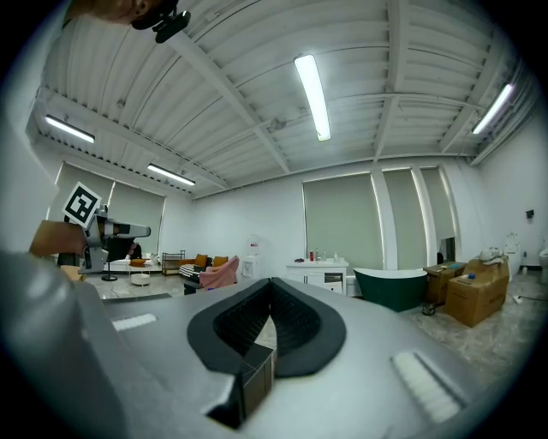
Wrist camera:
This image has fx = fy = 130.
**Based on this photo, what's the distance between the white cabinet at (318, 269) and the surface at (324, 121) (feet)? Roughly is fine. Reply in plain English.**
The vector from the white cabinet at (318, 269) to the surface at (324, 121) has a length of 9ft.

**Based on this photo, what's the distance between the surface at (264, 134) and the surface at (312, 212) (feet)? Roughly is fine. Reply in plain English.**
The vector from the surface at (264, 134) to the surface at (312, 212) has a length of 7ft.

**Based on this photo, what's the distance between the surface at (278, 223) and the surface at (371, 178) (feet)? Roughly is fine. Reply in plain English.**
The vector from the surface at (278, 223) to the surface at (371, 178) has a length of 9ft.

**Based on this photo, what's the distance between the surface at (232, 263) and the surface at (152, 238) (feet)? Roughly is fine. Reply in plain English.**
The vector from the surface at (232, 263) to the surface at (152, 238) has a length of 13ft.

**Of the white cabinet at (318, 269) and the surface at (278, 223), which one is farther from the camera? Reply in plain English.**
Checking the surface at (278, 223) against the white cabinet at (318, 269), the farther from the camera turns out to be the surface at (278, 223).

**What's the camera's distance to the surface at (371, 178) (feet)? Roughly is fine. Reply in plain English.**
In this image, the depth of the surface at (371, 178) is roughly 9ft.

